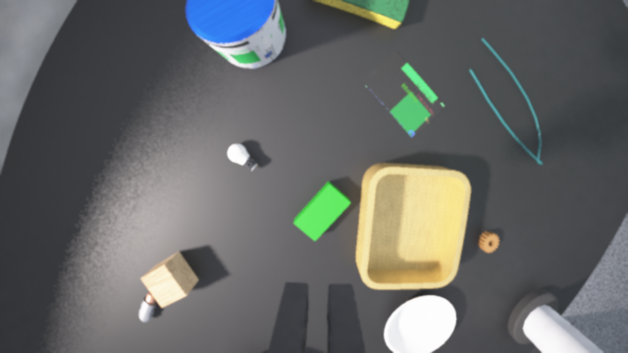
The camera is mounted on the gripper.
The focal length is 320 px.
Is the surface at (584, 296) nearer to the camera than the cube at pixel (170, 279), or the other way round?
It's the cube at pixel (170, 279).
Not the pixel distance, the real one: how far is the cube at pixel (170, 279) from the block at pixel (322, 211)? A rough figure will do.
About 19 centimeters apart.
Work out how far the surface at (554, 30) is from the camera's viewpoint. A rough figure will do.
32 centimeters.
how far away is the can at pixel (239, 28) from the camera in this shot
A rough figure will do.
I'd estimate 22 centimeters.
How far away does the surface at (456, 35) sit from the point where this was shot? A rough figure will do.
Looks like 32 centimeters.
